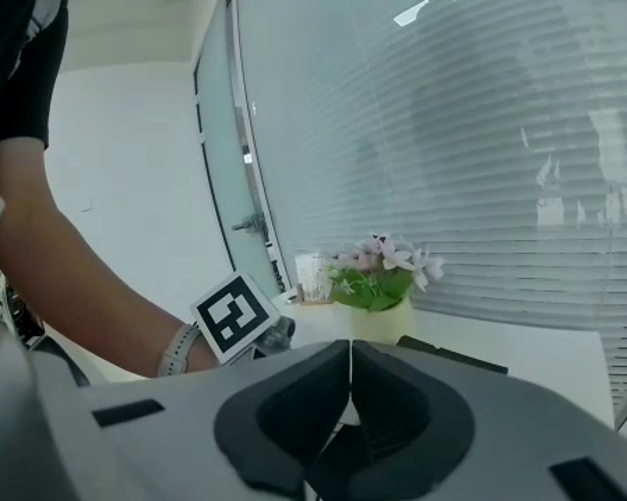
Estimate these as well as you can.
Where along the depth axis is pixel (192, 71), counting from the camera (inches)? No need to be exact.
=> 50
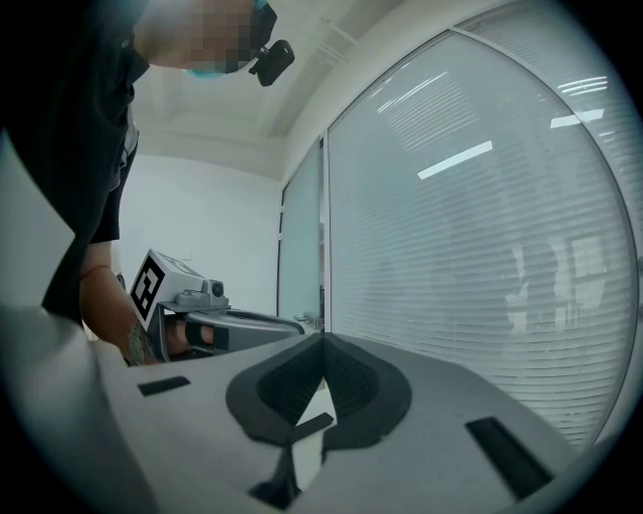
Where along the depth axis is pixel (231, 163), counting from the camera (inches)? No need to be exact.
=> 59
